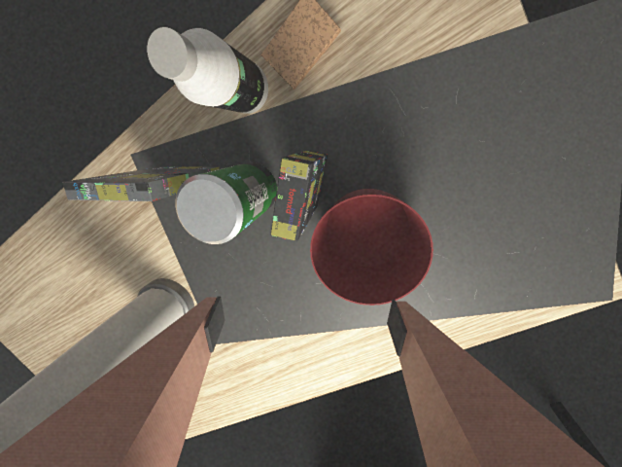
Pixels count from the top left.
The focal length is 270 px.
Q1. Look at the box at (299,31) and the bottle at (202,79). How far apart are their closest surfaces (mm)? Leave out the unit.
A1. 10

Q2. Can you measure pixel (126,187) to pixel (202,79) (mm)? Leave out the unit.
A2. 115

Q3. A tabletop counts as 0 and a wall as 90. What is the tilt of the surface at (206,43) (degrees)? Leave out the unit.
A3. 62

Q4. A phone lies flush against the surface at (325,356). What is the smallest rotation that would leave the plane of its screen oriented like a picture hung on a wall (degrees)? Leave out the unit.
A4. 90

